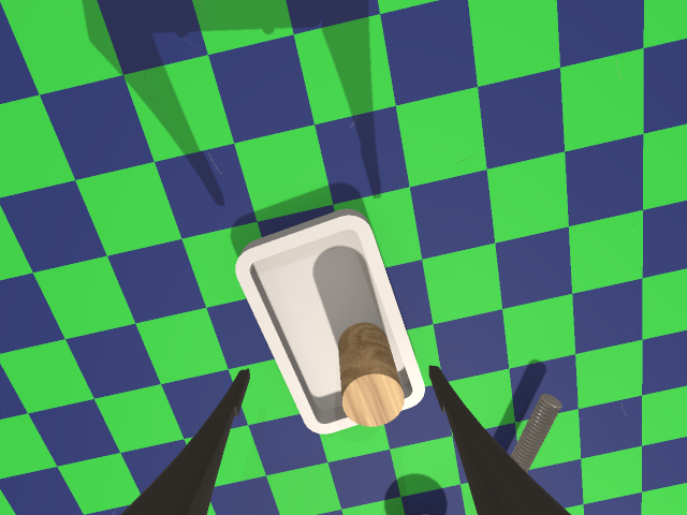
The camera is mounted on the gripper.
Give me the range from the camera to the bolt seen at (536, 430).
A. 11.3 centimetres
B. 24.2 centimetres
B
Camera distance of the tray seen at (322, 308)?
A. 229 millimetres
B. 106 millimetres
A
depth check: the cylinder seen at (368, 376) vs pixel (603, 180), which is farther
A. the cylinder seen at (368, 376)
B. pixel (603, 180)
B
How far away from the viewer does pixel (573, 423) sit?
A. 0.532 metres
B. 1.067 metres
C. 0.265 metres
C
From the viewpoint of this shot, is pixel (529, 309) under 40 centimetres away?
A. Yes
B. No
A
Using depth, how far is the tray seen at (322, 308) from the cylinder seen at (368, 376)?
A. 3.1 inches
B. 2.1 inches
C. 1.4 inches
B
